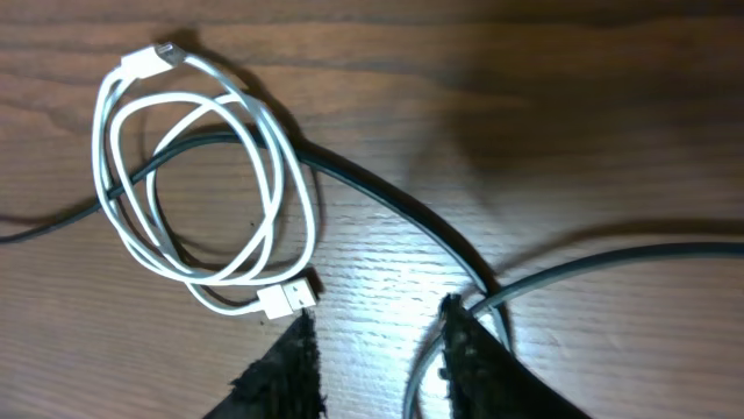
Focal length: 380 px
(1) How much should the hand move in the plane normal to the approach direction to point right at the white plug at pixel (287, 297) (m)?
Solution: The in-plane displacement from the gripper axis to the white plug at pixel (287, 297) amounts to 0.035 m to the left and 0.030 m down.
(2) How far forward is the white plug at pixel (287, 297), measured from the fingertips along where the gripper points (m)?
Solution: The gripper's remaining advance to be level with the white plug at pixel (287, 297) is 0.058 m.
